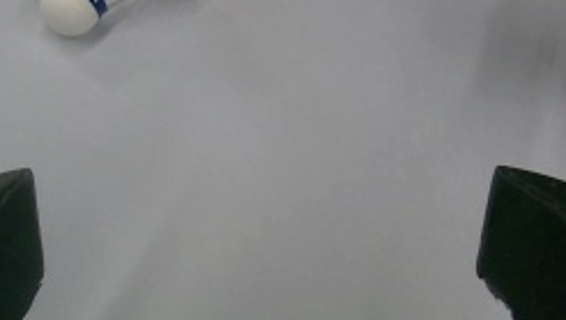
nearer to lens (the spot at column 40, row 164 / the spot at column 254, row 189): the spot at column 40, row 164
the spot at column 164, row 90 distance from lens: 22.6 cm
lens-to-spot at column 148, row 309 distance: 18.1 cm
